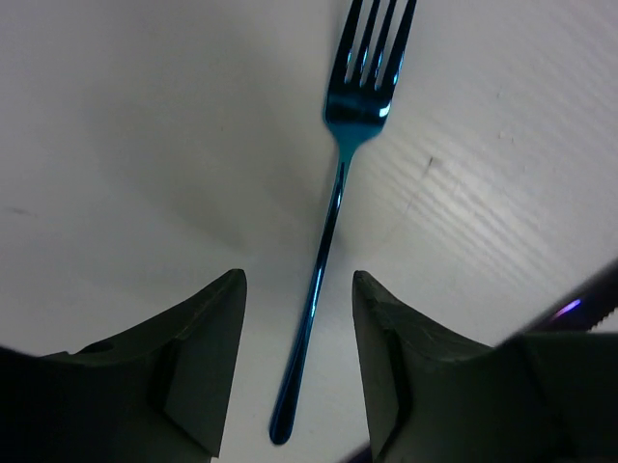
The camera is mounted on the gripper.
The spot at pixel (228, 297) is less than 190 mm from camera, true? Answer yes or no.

Yes

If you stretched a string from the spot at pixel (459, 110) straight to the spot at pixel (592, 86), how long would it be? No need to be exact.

47 mm

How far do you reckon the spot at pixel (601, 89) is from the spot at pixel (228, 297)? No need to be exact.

150 mm

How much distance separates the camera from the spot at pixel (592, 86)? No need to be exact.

134 mm

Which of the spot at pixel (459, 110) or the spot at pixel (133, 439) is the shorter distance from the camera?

The spot at pixel (133, 439)

